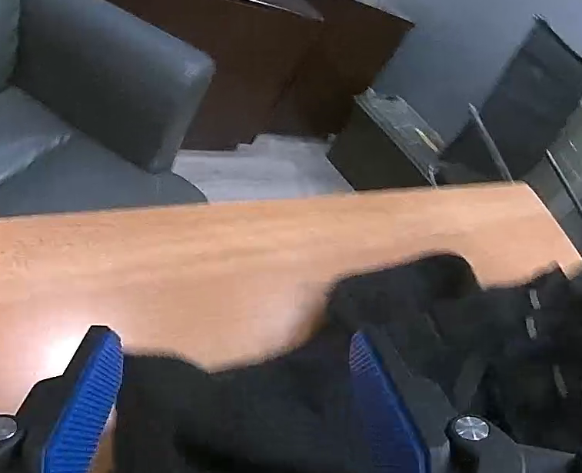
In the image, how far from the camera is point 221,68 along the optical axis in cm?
121.3

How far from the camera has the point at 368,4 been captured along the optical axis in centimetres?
141.6

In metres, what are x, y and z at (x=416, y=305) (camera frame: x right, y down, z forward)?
(0.085, 0.047, 0.308)

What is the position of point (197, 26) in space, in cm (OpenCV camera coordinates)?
(-22.6, -52.1, 106.8)

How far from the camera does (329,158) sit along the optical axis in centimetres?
179.2

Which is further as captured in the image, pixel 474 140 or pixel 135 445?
pixel 474 140

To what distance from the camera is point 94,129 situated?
0.66 m

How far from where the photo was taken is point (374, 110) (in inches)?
65.73

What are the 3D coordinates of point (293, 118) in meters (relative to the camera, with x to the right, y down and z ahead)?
(0.012, -0.429, 1.682)

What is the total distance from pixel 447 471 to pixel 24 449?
0.231 ft

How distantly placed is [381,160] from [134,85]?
1190 millimetres

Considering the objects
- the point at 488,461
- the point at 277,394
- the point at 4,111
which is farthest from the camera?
the point at 4,111

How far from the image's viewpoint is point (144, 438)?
0.536ft

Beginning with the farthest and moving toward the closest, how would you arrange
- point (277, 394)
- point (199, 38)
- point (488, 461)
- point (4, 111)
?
point (199, 38) → point (4, 111) → point (277, 394) → point (488, 461)

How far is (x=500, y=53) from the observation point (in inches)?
61.50

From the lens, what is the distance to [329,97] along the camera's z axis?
1.69 metres

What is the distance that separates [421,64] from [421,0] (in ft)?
0.94

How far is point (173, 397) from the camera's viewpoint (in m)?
0.18

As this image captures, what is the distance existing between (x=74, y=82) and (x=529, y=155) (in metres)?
1.44

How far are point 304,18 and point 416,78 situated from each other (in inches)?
31.14

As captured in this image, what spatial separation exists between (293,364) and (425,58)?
6.014ft

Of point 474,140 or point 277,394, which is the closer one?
point 277,394

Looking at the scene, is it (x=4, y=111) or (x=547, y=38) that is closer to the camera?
(x=4, y=111)
